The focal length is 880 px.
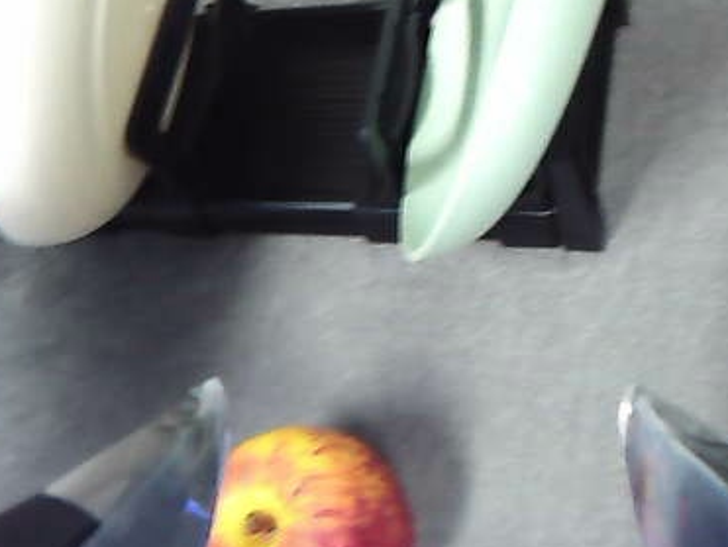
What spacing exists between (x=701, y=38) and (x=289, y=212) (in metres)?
0.187

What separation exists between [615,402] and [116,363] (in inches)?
8.62

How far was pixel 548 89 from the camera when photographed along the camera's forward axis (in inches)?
8.40

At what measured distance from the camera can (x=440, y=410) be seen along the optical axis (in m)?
0.342

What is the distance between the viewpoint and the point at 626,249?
0.336 m

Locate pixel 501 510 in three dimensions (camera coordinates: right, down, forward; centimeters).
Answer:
(5.0, 8.6, 31.9)

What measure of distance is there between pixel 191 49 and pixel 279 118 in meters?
0.053

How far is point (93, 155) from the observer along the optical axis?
12.76 inches

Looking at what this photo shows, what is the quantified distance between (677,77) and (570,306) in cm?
10.7

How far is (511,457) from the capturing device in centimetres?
32.5

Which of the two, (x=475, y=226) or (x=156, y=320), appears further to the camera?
(x=156, y=320)

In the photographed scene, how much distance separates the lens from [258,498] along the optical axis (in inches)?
11.26

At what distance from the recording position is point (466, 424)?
1.102ft

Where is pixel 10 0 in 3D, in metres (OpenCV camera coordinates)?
(-0.101, -0.079, 0.261)

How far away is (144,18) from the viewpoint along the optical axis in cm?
34.4

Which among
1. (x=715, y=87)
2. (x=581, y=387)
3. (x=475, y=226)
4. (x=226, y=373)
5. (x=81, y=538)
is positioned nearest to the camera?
(x=81, y=538)

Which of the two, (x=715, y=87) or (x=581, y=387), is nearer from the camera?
(x=581, y=387)

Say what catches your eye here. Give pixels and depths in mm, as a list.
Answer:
- apple (307,534): 277 mm
